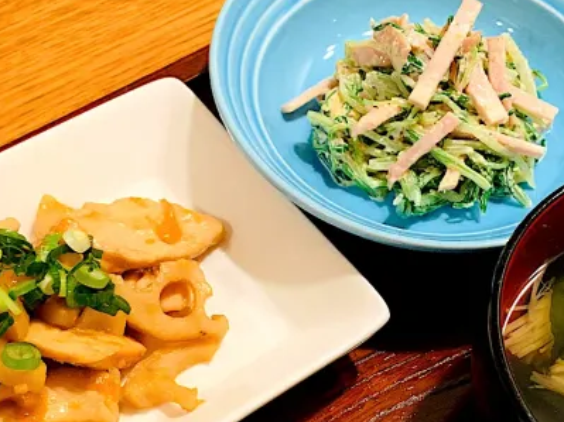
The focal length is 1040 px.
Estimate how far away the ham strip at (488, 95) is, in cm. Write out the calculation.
Opposite edges: (473, 66), (504, 123)
Physical size ≈ 2.3 cm
Apparent size = √((504 - 473)² + (123 - 66)²) = 65 px
Distance = focal length · physical size / apparent size = 1040 · 2.3 / 65 = 36.8 cm
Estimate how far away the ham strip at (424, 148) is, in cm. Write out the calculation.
Opposite edges: (387, 179), (456, 115)
Physical size ≈ 3.3 cm
Apparent size = √((456 - 387)² + (179 - 115)²) = 94 px
Distance = focal length · physical size / apparent size = 1040 · 3.3 / 94 = 36.5 cm
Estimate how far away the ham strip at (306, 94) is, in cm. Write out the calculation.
Opposite edges: (281, 112), (336, 79)
Physical size ≈ 2.4 cm
Apparent size = √((336 - 281)² + (112 - 79)²) = 64 px
Distance = focal length · physical size / apparent size = 1040 · 2.4 / 64 = 39.0 cm
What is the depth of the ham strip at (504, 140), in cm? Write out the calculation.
Opposite edges: (456, 127), (543, 155)
Physical size ≈ 3.2 cm
Apparent size = √((543 - 456)² + (155 - 127)²) = 91 px
Distance = focal length · physical size / apparent size = 1040 · 3.2 / 91 = 36.6 cm
